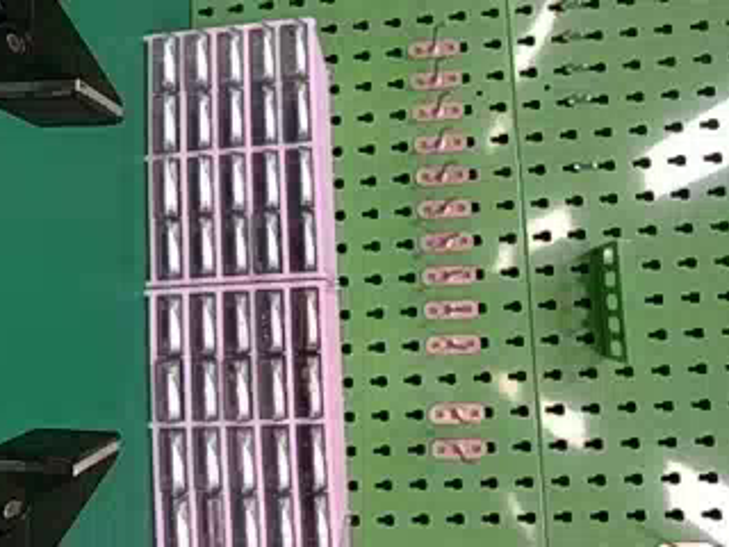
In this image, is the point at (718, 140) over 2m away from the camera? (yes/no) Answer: no
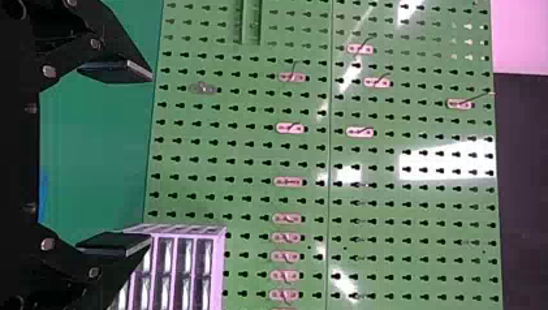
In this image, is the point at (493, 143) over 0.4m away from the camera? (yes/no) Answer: yes
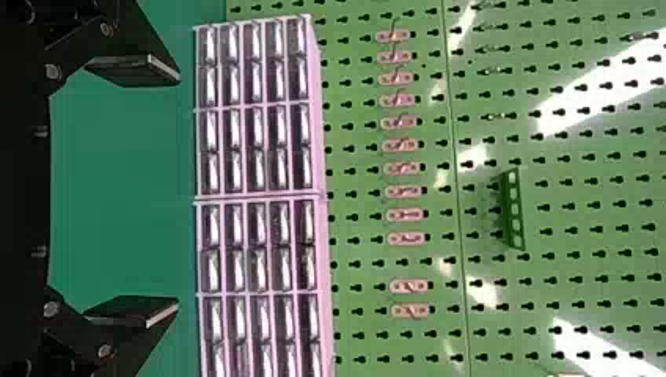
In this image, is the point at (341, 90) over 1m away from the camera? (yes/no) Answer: no
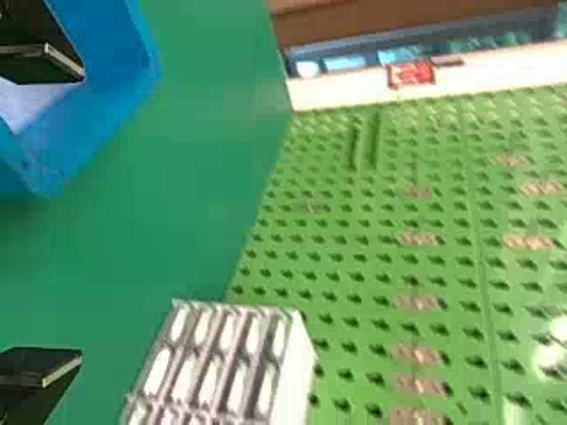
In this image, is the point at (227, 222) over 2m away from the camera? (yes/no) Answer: no
